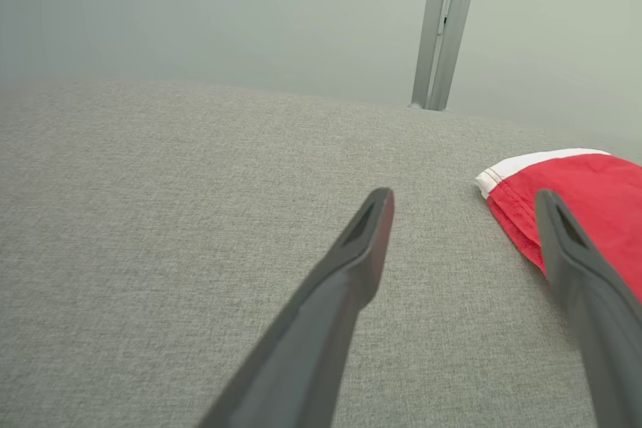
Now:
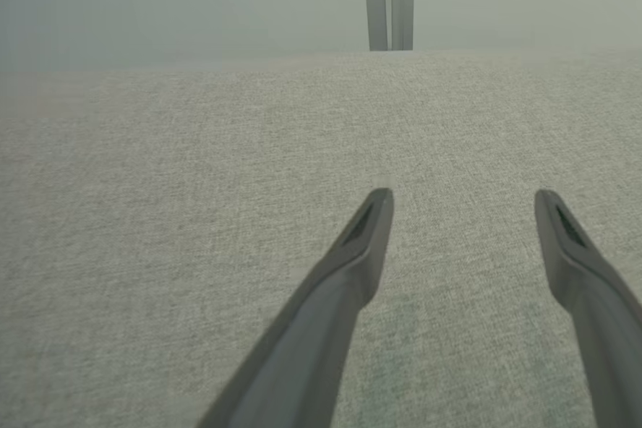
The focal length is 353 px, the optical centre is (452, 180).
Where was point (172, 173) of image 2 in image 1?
[287, 169]
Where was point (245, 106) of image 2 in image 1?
[331, 135]
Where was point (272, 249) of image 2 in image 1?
[345, 222]
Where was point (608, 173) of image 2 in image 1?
hidden
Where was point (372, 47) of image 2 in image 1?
[414, 103]
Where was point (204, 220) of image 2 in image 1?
[307, 200]
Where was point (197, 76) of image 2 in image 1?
[297, 107]
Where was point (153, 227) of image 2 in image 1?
[277, 197]
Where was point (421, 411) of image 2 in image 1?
[416, 317]
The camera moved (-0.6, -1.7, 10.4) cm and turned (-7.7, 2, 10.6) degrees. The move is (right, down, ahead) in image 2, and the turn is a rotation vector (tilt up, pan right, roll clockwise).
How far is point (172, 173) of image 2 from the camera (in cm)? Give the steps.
Same point in image 1: (287, 169)
Lens distortion: small
Corrected for the turn = (287, 169) rotated by (7.7, -2, -10.6) degrees = (267, 153)
Parallax in x = 267 − 172 = 95 px
Pixels from centre = 267 − 452 = -185 px
Depth = (focal length × move right − pixels from centre × move ahead) / parallax = (353 × (-0.6) − (-185) × 10.4) / 95 = (-211.8 − (-1924)) / 95 = 1712.2 / 95 = 18.0 cm
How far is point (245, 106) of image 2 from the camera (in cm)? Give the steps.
Same point in image 1: (331, 135)
Lens distortion: small
Corrected for the turn = (331, 135) rotated by (7.7, -2, -10.6) degrees = (303, 110)
Parallax in x = 303 − 245 = 58 px
Pixels from centre = 303 − 452 = -149 px
Depth = (focal length × move right − pixels from centre × move ahead) / parallax = (353 × (-0.6) − (-149) × 10.4) / 58 = (-211.8 − (-1549.6)) / 58 = 1337.8 / 58 = 23.1 cm
